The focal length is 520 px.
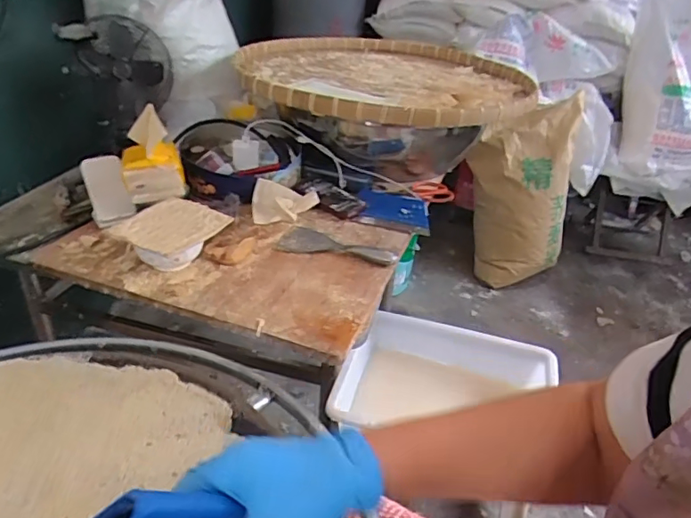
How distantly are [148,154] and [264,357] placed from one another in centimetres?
43.9

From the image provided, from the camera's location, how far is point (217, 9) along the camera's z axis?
1.524 m

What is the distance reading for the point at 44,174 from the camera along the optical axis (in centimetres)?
122.8

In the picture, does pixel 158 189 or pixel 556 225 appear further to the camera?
pixel 556 225

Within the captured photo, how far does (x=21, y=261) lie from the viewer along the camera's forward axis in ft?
2.966

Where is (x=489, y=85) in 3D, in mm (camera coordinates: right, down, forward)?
(348, -419, 1262)

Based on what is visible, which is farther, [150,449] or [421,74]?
[421,74]

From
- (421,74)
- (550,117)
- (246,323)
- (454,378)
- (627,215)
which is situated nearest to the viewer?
(246,323)

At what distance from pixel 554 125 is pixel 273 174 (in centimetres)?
101.2

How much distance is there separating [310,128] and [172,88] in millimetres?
377

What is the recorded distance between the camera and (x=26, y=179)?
1213 millimetres

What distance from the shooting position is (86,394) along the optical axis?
0.621m

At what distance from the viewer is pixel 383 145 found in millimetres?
1184

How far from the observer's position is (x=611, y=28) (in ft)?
5.692

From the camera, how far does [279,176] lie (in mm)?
1096

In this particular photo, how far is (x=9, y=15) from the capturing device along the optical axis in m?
0.999

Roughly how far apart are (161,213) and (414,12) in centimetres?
150.7

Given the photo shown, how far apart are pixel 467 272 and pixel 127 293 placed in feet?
4.495

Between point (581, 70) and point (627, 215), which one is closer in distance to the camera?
point (581, 70)

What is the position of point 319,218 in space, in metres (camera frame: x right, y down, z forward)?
(-0.054, -0.083, 1.064)

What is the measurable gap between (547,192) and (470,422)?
146.5 centimetres

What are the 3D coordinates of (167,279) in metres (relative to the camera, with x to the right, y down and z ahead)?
(-0.289, 0.033, 0.850)

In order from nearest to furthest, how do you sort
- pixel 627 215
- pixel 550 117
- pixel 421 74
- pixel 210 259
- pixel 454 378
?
pixel 210 259 → pixel 454 378 → pixel 421 74 → pixel 550 117 → pixel 627 215
